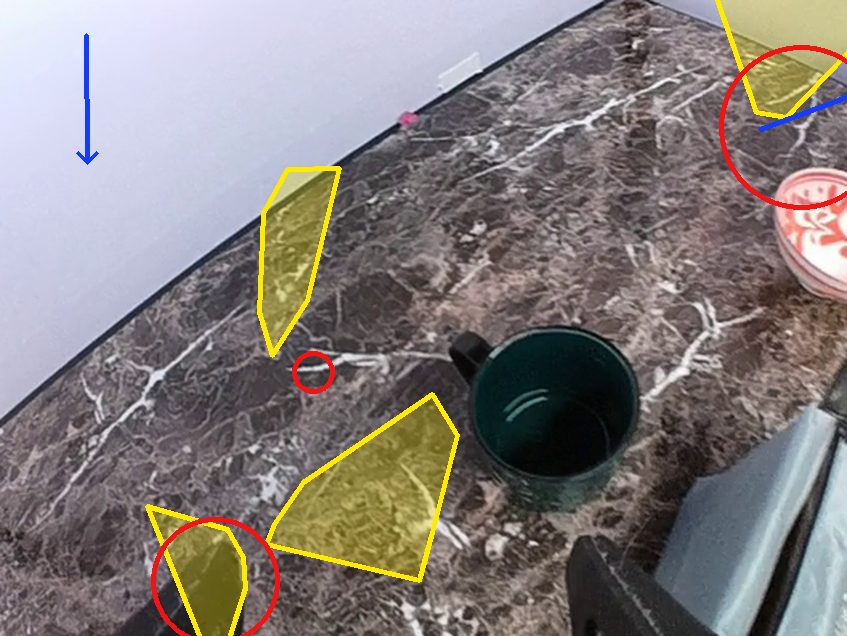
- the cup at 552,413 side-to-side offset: 9.7 cm right
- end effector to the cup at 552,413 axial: 20.8 cm
